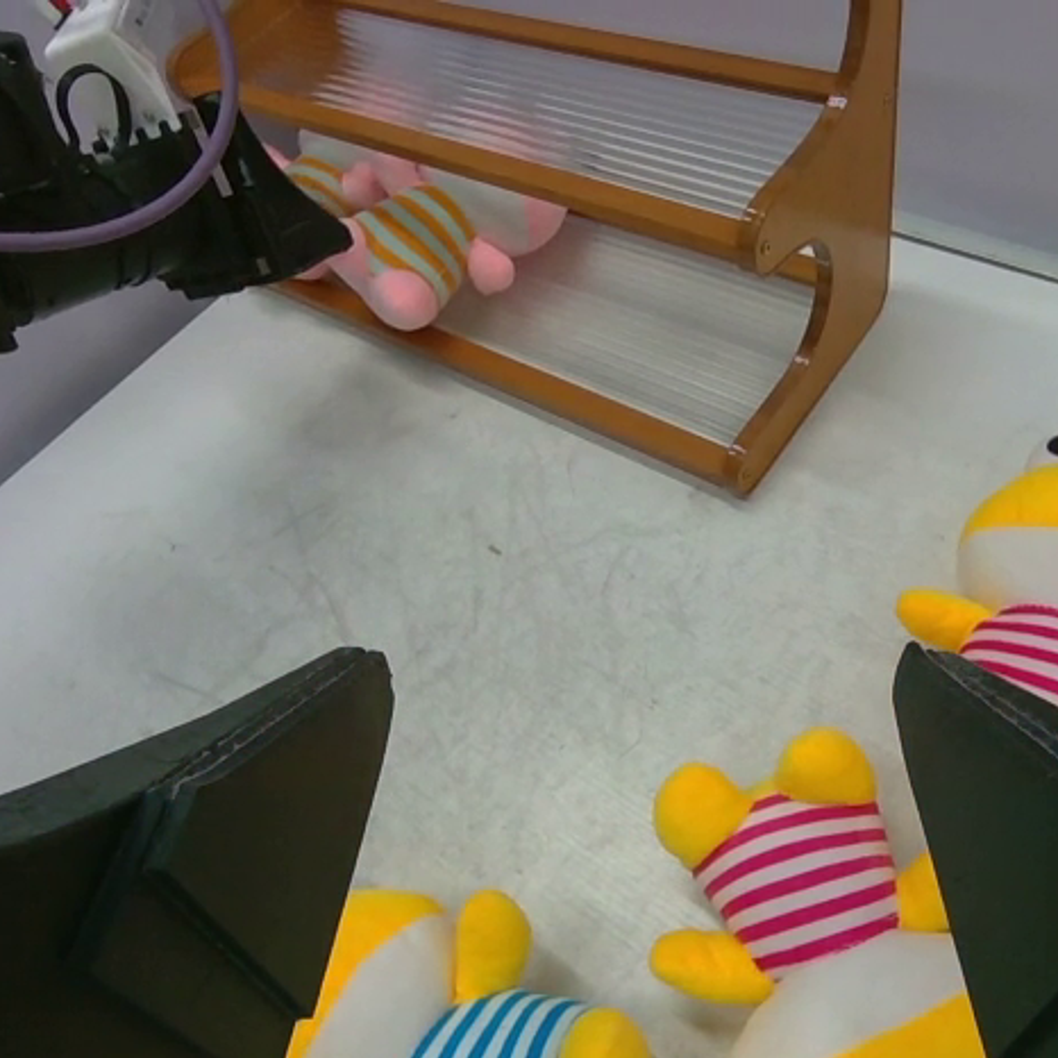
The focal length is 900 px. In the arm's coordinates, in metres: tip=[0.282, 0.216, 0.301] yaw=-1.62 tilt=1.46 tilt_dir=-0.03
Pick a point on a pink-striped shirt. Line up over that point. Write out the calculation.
Pink-striped shirt: at (800, 884)
Going straight down, the gripper lands at: (761, 928)
Gap right in the image ~ 0.016 m
Gap up in the image ~ 0.015 m
Image right, in the arm's axes = (cos(yaw), sin(yaw)) = (cos(-1.62), sin(-1.62)) = (-0.049, -0.999)
Image up, in the arm's axes = (-sin(yaw), cos(yaw)) = (0.999, -0.049)
Move = gap right * image right + gap up * image up = 0.016 * (-0.049, -0.999) + 0.015 * (0.999, -0.049) = (0.014, -0.017) m
Goal = tip + move = (0.282, 0.216) + (0.014, -0.017) = (0.296, 0.199) m
Distance to move = sqrt(0.014**2 + (-0.017)**2) = 0.022 m
Lined up to begin with (within 0.02 m)? 0.022 >= 0.02, so no
